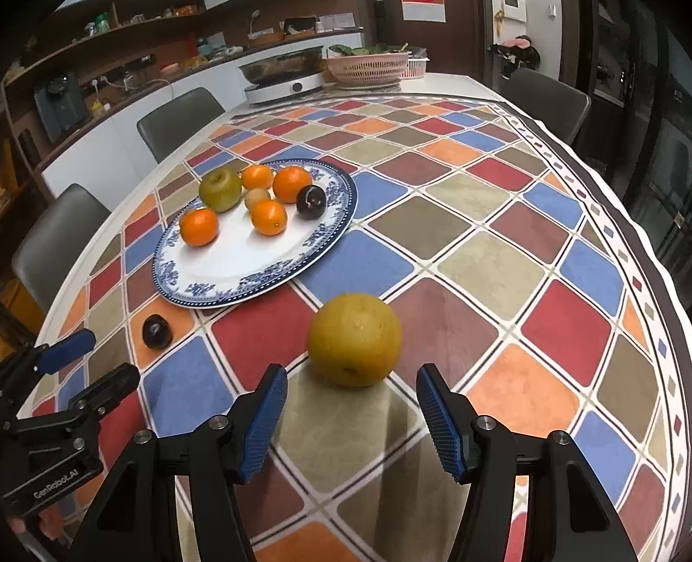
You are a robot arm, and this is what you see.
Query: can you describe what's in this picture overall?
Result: a black gripper with blue finger pads is held over a table with a colorful diamond-patterned covering, with a round yellowish-brown fruit right in front of it. an oval white plate with a blue patterned rim holds several fruits, and a small dark one sits on the table beside it. grey chairs, a pink basket, a pan and a cluttered counter are in the background.
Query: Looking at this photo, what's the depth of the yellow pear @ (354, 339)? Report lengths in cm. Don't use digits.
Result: Twelve centimetres
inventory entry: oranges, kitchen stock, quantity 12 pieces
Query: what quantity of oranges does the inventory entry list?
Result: 12 pieces
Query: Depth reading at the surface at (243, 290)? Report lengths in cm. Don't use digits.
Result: Nineteen centimetres
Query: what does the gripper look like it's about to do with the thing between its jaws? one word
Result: grasping
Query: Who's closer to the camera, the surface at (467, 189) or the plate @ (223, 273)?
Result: The plate @ (223, 273)
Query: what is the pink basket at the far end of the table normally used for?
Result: holding or draining food
